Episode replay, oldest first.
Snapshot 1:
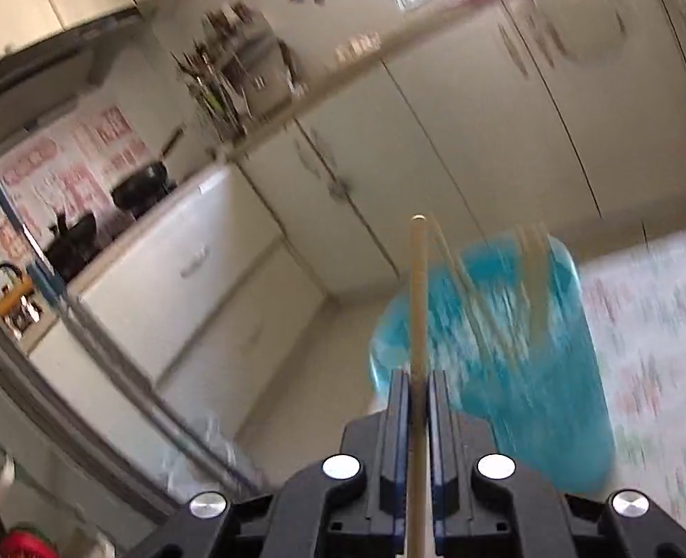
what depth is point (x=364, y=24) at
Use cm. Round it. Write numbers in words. one hundred fifty-one centimetres
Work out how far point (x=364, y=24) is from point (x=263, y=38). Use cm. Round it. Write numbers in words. fifty centimetres
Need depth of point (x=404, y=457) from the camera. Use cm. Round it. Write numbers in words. eight centimetres
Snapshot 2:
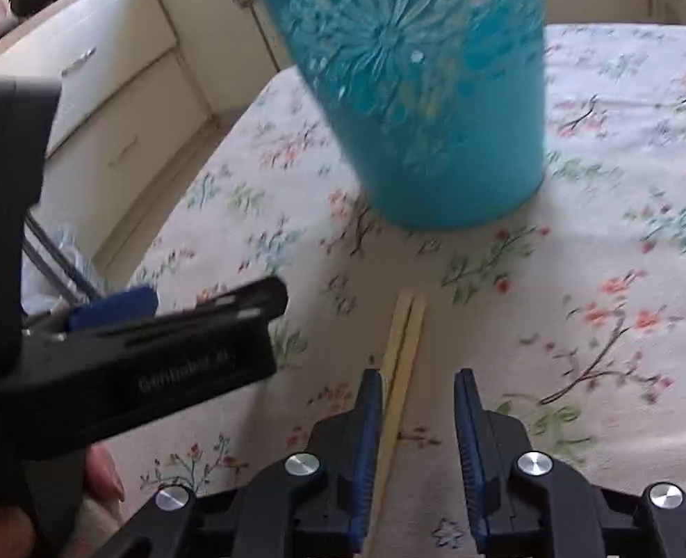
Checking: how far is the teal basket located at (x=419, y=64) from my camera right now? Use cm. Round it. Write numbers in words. thirteen centimetres
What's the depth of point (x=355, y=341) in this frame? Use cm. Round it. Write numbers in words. seventeen centimetres
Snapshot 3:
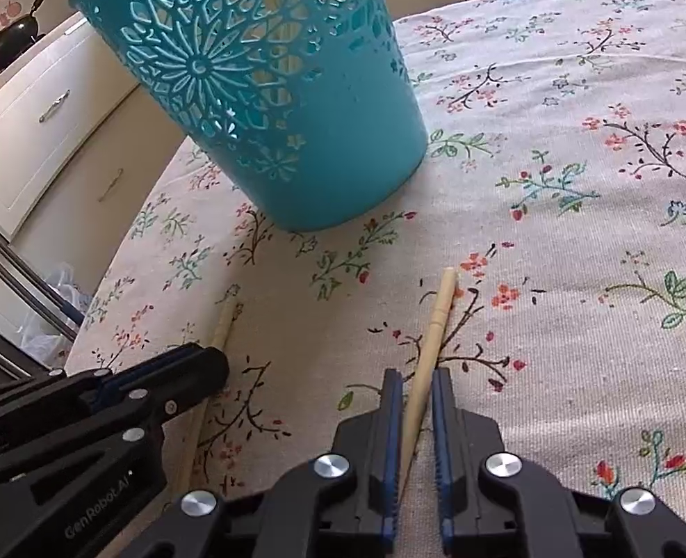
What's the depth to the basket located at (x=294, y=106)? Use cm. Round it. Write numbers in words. fifteen centimetres
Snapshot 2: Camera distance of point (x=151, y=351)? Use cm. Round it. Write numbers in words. ten centimetres
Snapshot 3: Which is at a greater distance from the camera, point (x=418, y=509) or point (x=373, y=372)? point (x=373, y=372)
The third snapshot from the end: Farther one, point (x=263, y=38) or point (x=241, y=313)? point (x=263, y=38)
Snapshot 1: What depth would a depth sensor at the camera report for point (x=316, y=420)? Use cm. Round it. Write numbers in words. one hundred twenty-eight centimetres
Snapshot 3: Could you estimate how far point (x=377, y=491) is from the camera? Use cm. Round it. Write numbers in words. seven centimetres
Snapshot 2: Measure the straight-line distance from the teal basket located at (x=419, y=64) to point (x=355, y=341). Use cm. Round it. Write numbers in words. eleven centimetres
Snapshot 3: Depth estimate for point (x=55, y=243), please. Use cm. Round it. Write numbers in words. one hundred five centimetres
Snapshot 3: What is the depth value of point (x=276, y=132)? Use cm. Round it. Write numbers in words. sixteen centimetres
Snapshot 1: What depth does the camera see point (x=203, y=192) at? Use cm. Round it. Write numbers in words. one hundred forty centimetres
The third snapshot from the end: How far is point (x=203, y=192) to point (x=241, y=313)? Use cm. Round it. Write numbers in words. forty-three centimetres
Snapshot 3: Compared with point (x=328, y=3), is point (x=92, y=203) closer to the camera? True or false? false
